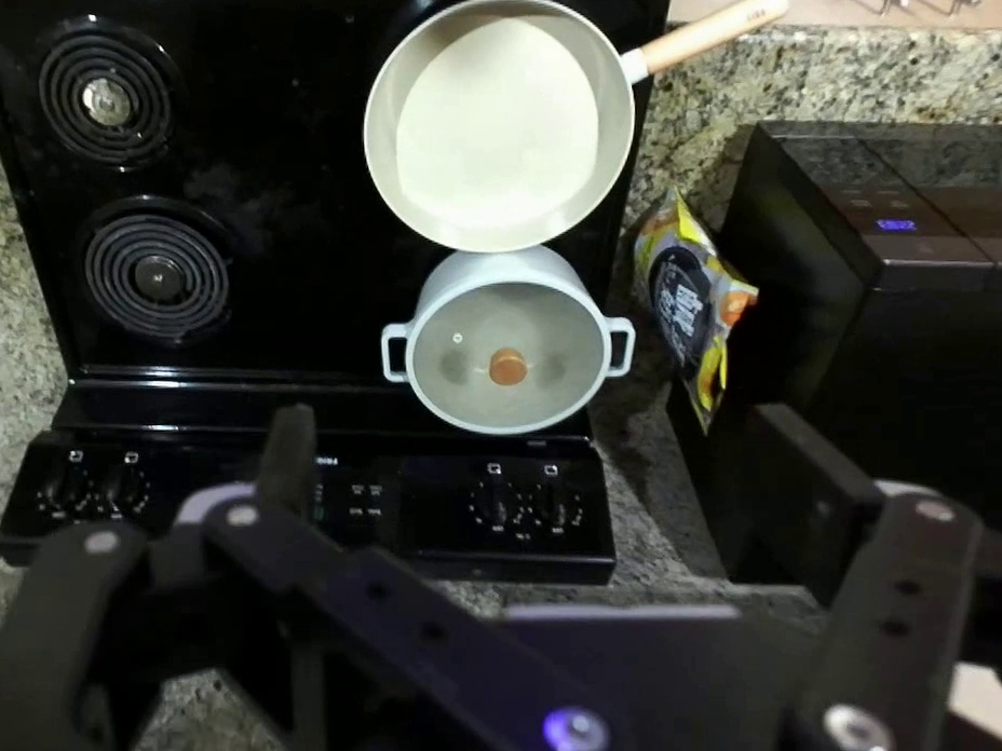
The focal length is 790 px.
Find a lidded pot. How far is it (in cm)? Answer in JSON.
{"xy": [457, 309], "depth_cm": 96.1}
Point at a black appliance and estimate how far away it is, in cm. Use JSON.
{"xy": [931, 352], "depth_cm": 74.4}
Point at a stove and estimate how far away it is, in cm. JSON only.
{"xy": [272, 114], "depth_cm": 90.0}
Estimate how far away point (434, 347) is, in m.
0.975
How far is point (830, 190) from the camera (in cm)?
78.7
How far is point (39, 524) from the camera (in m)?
0.949
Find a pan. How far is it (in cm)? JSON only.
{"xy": [498, 125], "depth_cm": 88.9}
